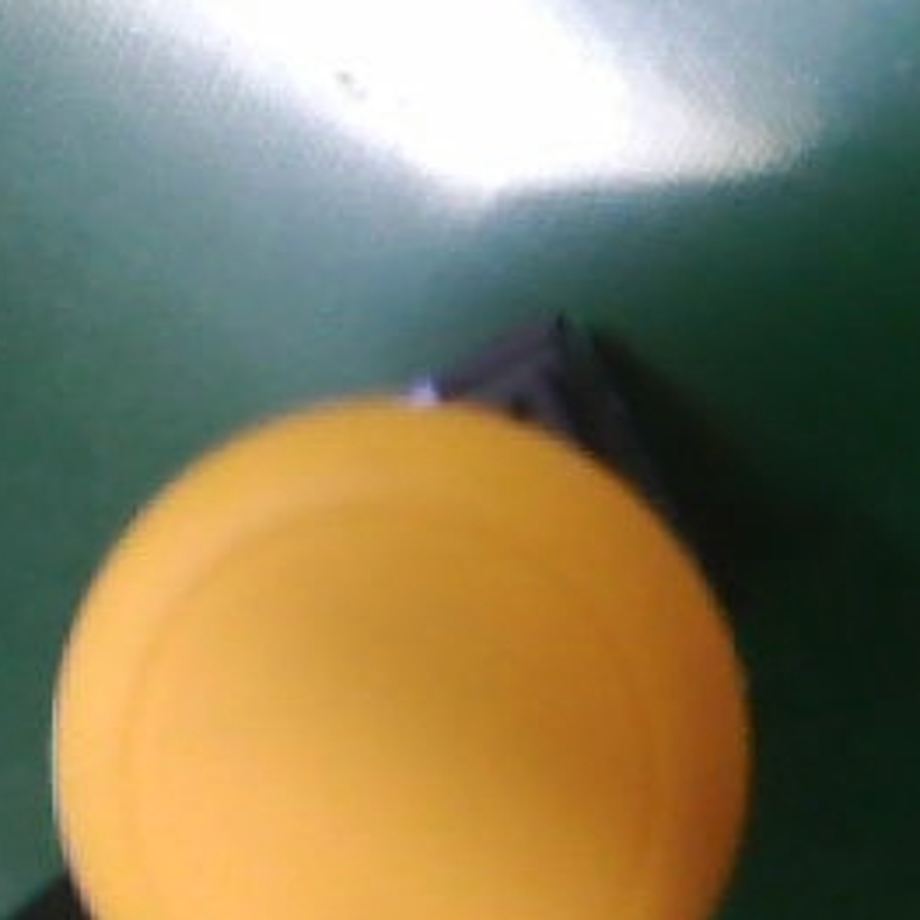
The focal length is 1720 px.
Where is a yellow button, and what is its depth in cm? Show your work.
Position in the image: (407, 757)
Edges: (54, 755), (746, 755)
Apparent size = 746 − 54 = 692 px
Physical size ≈ 3.4 cm
Depth = focal length × physical size / apparent size = 1720 × 3.4 / 692 = 8.5 cm
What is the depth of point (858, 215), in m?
0.16
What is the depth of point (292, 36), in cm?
16.2
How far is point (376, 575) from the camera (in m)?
0.08
